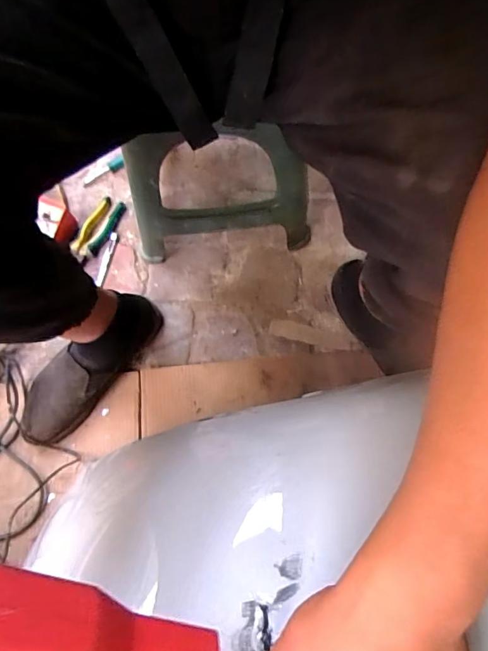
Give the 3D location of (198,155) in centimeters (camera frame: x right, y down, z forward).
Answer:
(-9.2, -34.1, 90.4)

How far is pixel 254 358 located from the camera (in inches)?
29.38

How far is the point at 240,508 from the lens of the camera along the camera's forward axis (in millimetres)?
413

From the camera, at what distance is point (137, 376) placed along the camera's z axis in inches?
28.98

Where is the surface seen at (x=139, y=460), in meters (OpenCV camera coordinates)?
(-0.121, 0.155, 0.519)

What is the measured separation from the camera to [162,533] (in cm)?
44.6

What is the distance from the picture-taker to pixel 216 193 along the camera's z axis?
86.7 centimetres

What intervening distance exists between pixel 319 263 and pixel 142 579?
567 mm

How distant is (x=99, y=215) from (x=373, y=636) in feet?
2.65

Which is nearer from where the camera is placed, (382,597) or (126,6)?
(382,597)

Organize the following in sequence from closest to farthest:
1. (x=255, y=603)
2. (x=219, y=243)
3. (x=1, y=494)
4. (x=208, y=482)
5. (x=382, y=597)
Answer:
(x=382, y=597) → (x=255, y=603) → (x=208, y=482) → (x=1, y=494) → (x=219, y=243)

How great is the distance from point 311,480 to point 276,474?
0.120 ft

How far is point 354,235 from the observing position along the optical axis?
0.36 meters

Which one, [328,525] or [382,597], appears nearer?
[382,597]

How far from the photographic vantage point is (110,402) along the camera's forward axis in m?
0.73

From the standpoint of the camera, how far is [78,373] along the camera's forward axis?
0.68 meters

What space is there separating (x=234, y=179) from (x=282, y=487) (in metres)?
0.64

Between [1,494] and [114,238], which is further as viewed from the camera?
[114,238]

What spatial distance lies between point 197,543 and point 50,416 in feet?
1.20

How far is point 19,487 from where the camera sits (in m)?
0.69

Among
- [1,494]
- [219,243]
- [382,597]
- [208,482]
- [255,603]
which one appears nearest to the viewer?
[382,597]

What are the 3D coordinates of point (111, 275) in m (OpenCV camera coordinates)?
(-0.242, -0.091, 0.819)

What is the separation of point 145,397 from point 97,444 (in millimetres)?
103
